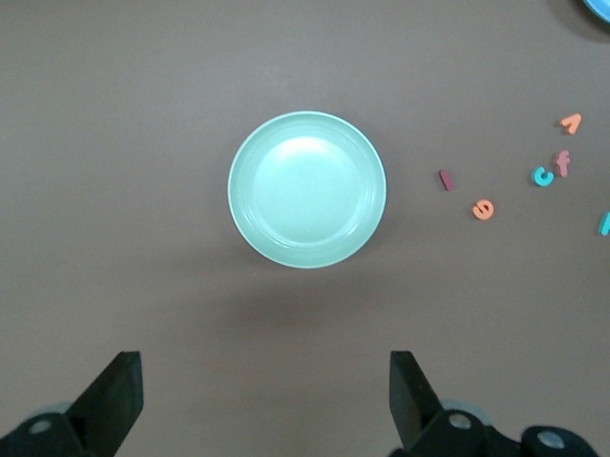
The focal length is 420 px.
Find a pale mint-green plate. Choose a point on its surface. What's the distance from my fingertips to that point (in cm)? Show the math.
Where the fingertips would meet: pixel (267, 360), depth ~ 16.4 cm
Pale mint-green plate: pixel (306, 181), depth ~ 54.4 cm
Forward = object depth - fingertip depth = 54.4 - 16.4 = 38.0 cm
Right of the fingertips ~ 2.6 cm
Down from the fingertips ~ -8.9 cm
Distance = sqrt(forward**2 + right**2 + down**2) = sqrt(38.0**2 + 2.6**2 + (-8.9)**2) = 39.1 cm
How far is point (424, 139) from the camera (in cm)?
54.5
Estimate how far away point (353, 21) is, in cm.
52.6
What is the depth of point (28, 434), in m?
0.100
